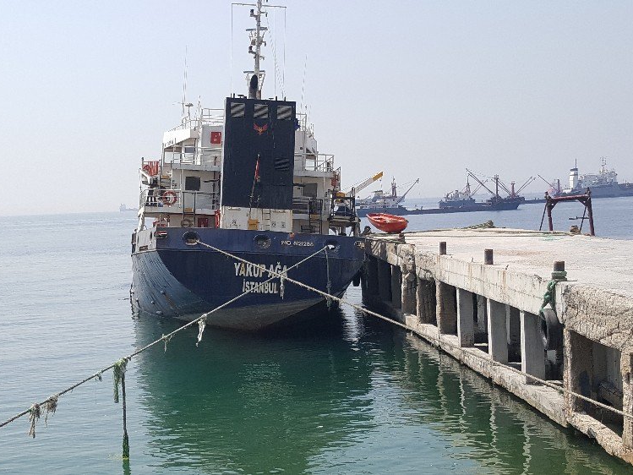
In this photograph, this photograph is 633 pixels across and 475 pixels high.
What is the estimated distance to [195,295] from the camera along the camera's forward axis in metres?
25.3

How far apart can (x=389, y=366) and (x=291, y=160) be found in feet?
23.6

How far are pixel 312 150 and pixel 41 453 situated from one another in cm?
1749

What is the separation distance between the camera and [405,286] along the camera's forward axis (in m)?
28.4

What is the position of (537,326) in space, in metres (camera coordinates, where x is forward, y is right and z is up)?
(17.84, 4.62, -1.87)

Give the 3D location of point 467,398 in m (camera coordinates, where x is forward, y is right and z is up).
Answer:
(19.65, 3.50, -3.73)

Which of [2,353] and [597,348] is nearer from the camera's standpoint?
[597,348]

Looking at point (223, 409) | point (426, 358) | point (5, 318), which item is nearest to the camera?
point (223, 409)

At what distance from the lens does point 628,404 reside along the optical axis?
13.3 meters

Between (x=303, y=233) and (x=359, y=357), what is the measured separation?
13.3 ft

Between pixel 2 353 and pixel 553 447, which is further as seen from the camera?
pixel 2 353

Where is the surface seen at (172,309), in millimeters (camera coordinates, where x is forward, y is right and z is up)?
(27618, -4727, -2377)

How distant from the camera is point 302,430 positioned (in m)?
17.9

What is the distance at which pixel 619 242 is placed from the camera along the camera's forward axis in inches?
1094

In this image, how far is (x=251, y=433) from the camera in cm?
1778

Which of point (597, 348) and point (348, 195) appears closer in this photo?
point (597, 348)

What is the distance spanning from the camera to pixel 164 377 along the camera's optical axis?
75.7ft

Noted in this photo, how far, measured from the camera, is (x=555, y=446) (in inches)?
612

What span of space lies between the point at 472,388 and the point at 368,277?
15930 millimetres

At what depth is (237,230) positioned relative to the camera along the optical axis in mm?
24410

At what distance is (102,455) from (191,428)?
246 cm

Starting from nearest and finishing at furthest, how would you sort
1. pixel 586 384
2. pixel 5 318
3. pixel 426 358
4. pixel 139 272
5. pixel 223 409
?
pixel 586 384 → pixel 223 409 → pixel 426 358 → pixel 139 272 → pixel 5 318

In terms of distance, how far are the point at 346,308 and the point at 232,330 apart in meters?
9.69
